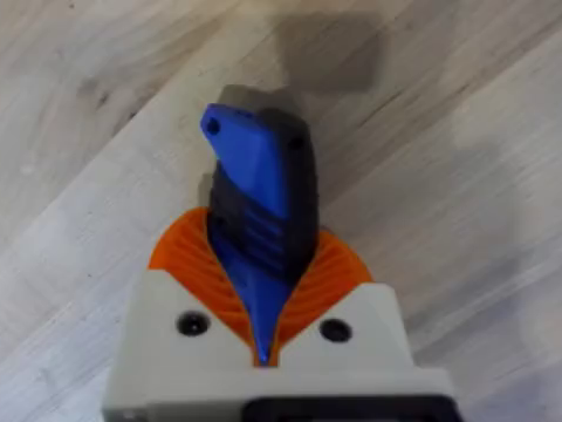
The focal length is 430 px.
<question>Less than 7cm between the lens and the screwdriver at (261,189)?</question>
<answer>no</answer>
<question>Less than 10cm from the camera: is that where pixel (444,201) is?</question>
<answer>no</answer>
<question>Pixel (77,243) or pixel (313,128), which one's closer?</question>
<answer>Pixel (313,128), I think.</answer>
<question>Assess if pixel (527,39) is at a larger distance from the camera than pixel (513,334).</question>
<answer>no</answer>
